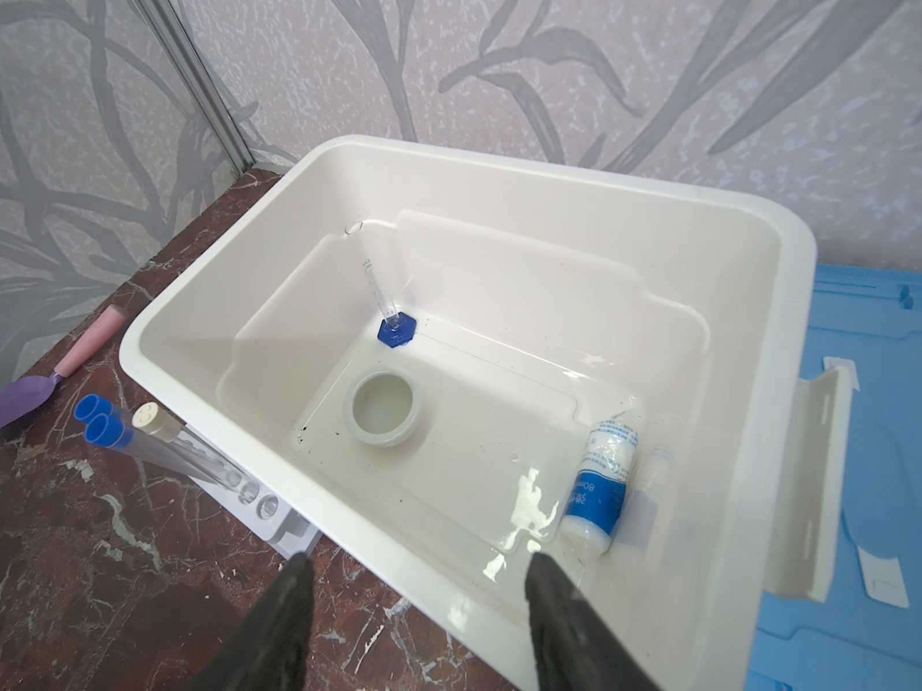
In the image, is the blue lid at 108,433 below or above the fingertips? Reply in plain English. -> In the image, the blue lid at 108,433 is above the fingertips.
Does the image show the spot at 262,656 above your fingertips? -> No.
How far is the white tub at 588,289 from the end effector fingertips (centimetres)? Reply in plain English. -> Measured at the fingertips, my distance to the white tub at 588,289 is 24.6 centimetres.
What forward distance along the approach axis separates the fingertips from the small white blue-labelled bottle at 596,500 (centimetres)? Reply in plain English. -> Measured along the approach axis, the fingertips are short of the small white blue-labelled bottle at 596,500 by 13.2 centimetres.
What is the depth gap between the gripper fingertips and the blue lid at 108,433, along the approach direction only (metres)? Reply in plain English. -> Counting only the direction the gripper points, the blue lid at 108,433 is ahead of the jaw tips by 0.116 metres.
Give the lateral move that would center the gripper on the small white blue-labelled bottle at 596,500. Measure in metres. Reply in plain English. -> The side offset from the fingertips to the small white blue-labelled bottle at 596,500 works out to 0.127 metres right.
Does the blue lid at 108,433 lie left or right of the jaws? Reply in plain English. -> To reach the blue lid at 108,433, the hand has to go left.
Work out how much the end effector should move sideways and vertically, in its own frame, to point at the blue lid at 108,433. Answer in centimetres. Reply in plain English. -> The in-plane displacement from the gripper axis to the blue lid at 108,433 amounts to 17.0 centimetres left and 5.1 centimetres down.
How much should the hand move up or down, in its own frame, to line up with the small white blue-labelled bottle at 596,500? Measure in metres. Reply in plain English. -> The up/down move of the end effector in its own frame that lines it up with the small white blue-labelled bottle at 596,500 is 0.120 metres down.
